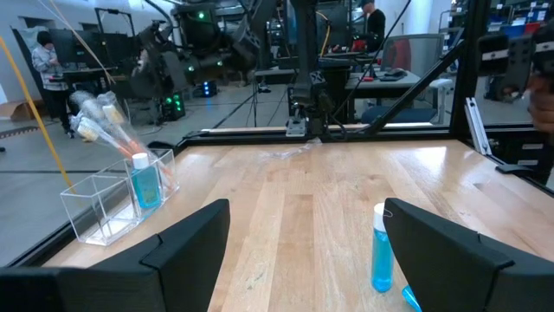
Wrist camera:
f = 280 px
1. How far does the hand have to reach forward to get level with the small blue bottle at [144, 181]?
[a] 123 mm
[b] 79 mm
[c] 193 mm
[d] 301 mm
d
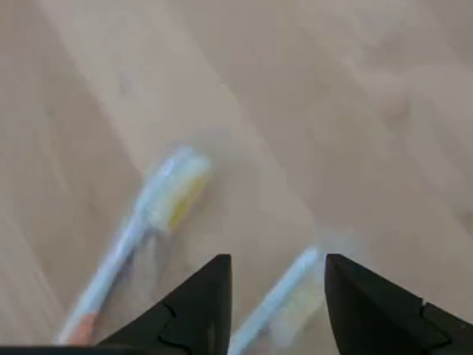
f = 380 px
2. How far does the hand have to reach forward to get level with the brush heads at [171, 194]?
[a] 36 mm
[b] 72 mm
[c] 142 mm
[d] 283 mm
a
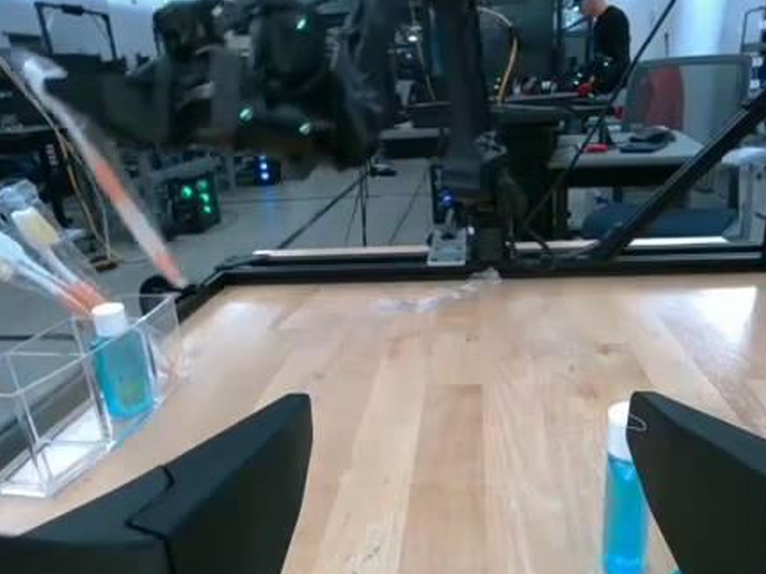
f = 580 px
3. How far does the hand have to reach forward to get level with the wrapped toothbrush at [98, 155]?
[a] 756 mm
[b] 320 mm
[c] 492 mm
b
